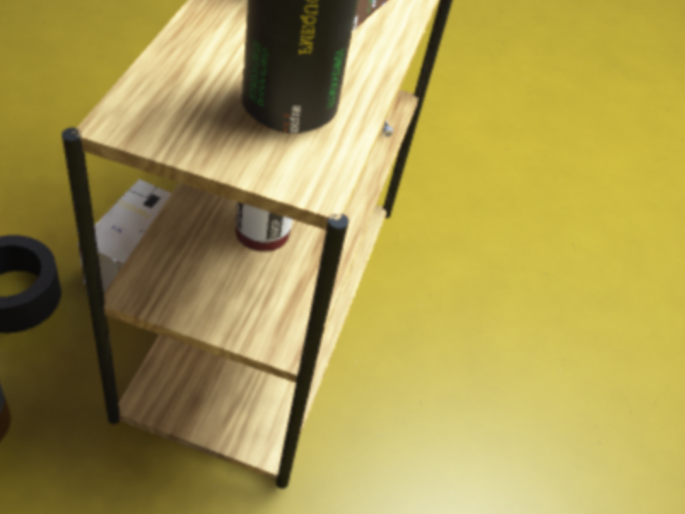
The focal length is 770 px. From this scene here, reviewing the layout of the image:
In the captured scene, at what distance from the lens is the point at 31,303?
82.7cm

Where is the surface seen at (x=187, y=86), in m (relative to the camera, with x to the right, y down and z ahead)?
(-0.115, -0.126, 0.561)

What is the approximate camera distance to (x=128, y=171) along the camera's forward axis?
1.045 m

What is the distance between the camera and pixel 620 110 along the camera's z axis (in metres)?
1.309

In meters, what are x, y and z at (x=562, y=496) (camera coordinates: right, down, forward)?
(0.231, 0.252, 0.825)

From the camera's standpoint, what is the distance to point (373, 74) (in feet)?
1.980

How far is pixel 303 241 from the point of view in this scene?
733mm

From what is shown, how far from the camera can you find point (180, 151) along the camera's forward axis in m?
0.514

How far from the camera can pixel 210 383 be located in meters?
0.831

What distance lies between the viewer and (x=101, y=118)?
524 mm

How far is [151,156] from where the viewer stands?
50.6cm

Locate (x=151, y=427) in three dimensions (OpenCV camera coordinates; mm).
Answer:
(-200, 179, 787)
